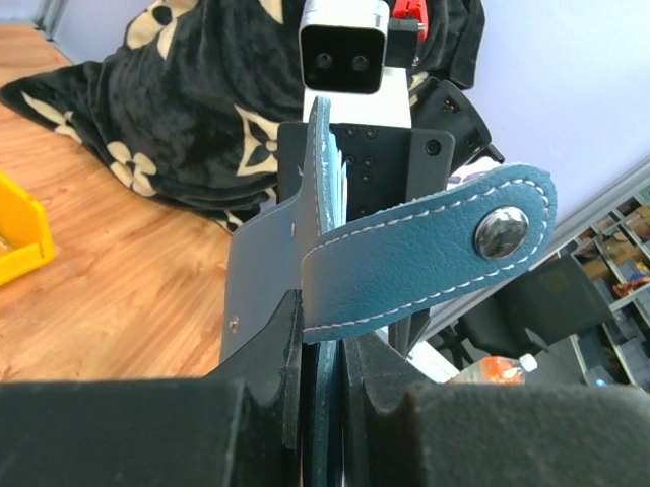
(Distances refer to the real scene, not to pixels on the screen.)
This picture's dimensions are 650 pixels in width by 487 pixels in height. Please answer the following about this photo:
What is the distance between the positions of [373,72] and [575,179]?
0.69 meters

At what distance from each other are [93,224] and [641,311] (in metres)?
5.24

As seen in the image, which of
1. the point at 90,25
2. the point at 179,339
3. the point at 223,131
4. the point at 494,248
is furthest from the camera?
the point at 90,25

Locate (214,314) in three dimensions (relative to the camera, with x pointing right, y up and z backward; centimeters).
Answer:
(-17.0, -10.9, -67.8)

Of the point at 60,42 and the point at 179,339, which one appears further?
the point at 60,42

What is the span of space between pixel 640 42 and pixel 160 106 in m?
0.73

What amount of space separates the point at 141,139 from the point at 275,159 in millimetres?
213

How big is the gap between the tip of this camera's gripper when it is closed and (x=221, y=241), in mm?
674

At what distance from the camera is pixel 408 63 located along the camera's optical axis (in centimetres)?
22.4

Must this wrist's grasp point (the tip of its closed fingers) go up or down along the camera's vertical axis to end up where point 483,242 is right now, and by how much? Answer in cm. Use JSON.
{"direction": "up", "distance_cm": 2.0}

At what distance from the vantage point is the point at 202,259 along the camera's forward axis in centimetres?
73.5

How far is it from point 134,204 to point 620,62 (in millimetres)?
803

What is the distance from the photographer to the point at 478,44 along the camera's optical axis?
672 millimetres

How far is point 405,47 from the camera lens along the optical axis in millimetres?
216

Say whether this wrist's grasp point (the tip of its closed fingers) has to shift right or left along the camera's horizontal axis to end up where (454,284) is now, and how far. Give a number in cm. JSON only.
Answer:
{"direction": "right", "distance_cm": 2.6}

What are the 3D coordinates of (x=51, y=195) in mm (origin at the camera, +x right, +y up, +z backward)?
(-386, 68, -618)

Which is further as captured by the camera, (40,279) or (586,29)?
(586,29)

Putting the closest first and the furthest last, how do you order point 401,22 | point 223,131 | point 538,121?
point 401,22 < point 223,131 < point 538,121

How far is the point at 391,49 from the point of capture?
217 mm

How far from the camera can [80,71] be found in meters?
0.73

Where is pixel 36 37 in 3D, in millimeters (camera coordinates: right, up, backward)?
(-544, 389, -825)

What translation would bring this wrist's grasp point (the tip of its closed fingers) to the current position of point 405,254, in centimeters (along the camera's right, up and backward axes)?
(1.5, 1.8, 6.2)

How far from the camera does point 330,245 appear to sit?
0.293 ft

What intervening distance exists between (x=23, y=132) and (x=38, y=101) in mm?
74

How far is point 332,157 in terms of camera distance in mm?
127

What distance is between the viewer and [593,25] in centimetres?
66.5

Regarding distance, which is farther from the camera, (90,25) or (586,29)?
(90,25)
